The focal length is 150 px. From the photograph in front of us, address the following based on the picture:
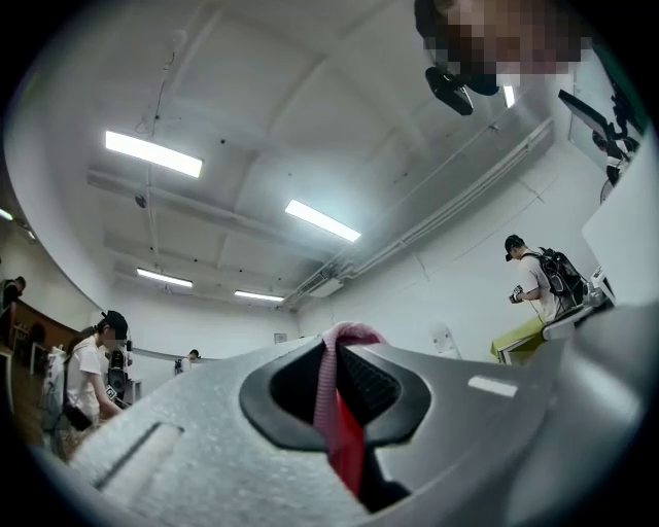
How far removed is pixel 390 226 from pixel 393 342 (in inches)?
102.80

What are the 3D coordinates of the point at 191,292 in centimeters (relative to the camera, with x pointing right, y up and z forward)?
(-393.8, -89.7, 352.0)

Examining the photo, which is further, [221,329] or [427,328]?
[221,329]

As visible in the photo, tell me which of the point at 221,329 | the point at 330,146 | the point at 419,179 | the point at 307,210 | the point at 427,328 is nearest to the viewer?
the point at 307,210

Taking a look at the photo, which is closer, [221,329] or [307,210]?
[307,210]

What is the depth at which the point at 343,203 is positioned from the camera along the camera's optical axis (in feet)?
9.753

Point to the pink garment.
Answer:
[327, 391]

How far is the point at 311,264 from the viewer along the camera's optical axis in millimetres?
4200

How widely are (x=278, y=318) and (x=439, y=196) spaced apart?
6063mm

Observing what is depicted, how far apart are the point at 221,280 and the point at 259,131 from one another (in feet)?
11.908

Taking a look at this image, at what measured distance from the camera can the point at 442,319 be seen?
2292 mm

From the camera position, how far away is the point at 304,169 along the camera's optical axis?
2260 millimetres

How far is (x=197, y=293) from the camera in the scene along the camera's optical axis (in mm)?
3609

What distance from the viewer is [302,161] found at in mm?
2141

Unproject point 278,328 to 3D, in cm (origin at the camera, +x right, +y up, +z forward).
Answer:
(-178.1, -236.9, 505.2)

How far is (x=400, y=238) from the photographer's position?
2.676m

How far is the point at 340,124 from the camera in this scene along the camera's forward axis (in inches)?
70.67

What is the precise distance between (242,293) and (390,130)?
4.461m
